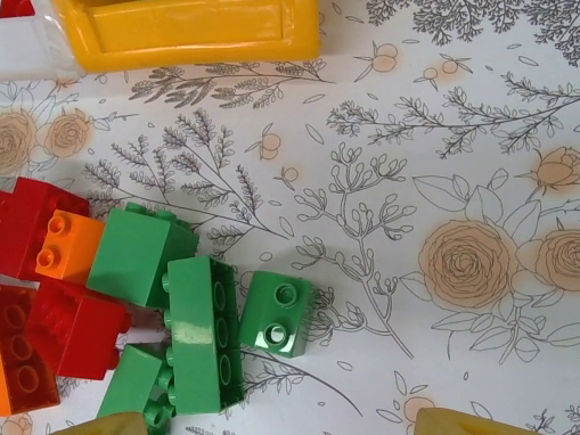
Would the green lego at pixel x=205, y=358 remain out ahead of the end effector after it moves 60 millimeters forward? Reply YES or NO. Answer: YES
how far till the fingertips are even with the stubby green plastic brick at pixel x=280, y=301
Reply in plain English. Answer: The stubby green plastic brick at pixel x=280, y=301 lies ahead of the gripper tips, along the gripper axis, by 85 millimeters.
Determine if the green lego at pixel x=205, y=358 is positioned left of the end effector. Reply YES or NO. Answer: YES
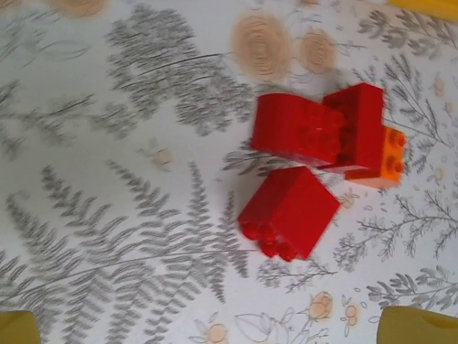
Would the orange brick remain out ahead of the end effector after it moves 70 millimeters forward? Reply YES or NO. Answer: YES
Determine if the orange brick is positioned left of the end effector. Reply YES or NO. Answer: NO
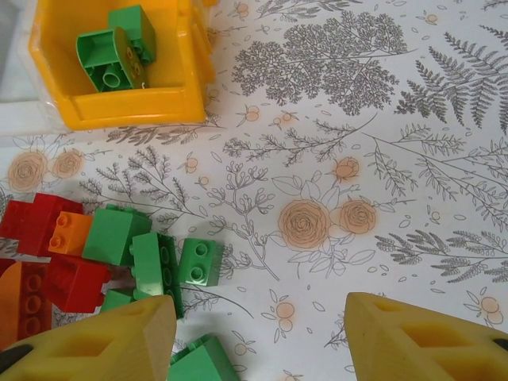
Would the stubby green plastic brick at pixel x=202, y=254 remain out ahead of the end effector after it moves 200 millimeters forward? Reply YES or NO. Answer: NO
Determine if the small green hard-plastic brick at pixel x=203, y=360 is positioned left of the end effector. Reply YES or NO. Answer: YES
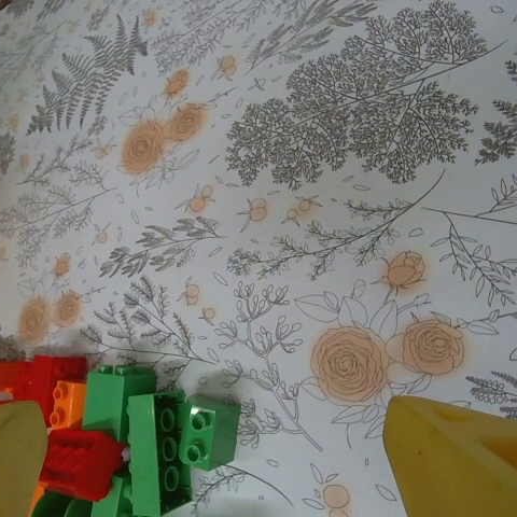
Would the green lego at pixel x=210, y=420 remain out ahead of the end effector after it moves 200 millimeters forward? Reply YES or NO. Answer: NO
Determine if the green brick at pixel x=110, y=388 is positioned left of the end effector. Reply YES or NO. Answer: YES
